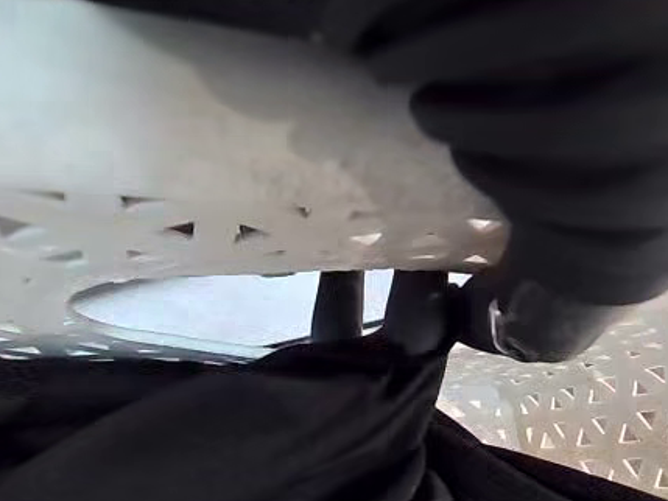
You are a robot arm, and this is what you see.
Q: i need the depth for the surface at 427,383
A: about 9.6 centimeters
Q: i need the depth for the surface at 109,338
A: about 12.4 centimeters
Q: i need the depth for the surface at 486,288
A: about 9.7 centimeters
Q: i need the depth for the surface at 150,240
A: about 6.9 centimeters
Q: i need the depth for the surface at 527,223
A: about 6.8 centimeters
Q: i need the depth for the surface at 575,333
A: about 8.5 centimeters
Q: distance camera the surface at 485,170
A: about 6.3 centimeters
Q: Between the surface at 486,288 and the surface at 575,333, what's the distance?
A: about 1.8 centimeters
